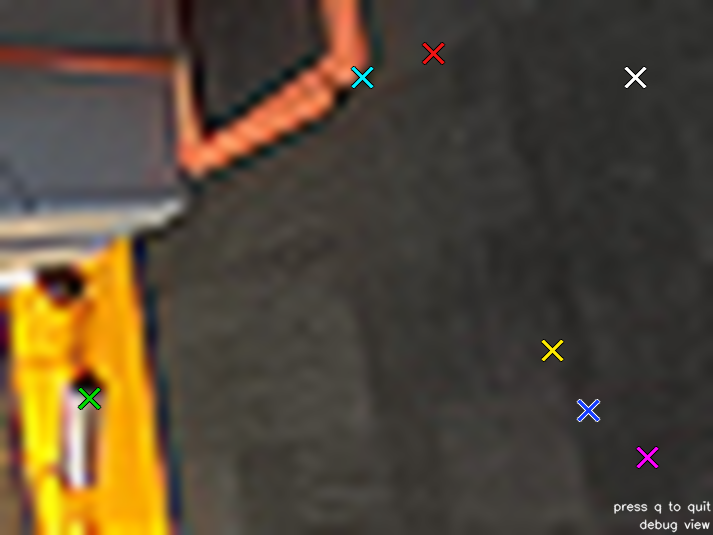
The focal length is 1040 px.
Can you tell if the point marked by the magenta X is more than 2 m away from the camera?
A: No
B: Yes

A

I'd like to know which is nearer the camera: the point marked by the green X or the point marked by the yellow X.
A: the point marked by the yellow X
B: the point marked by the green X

A

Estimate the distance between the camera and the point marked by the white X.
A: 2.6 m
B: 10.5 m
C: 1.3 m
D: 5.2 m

C

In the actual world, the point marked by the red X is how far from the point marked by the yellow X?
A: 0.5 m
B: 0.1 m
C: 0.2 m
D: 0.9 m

A

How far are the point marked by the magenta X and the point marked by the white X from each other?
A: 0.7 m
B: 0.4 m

B

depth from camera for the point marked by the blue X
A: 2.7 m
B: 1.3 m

B

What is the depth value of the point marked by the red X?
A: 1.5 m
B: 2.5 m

A

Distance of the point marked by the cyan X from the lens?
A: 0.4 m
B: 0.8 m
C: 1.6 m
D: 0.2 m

C

